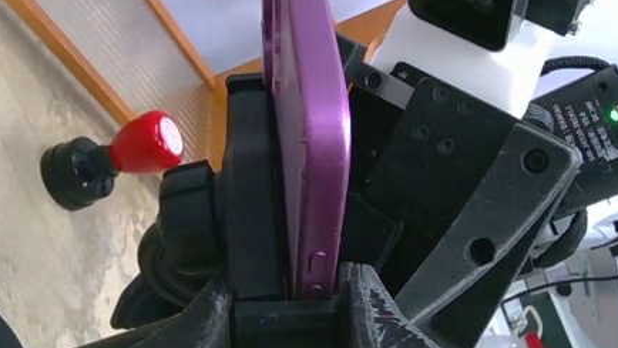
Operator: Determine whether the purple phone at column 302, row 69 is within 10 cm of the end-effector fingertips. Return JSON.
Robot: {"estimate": true}
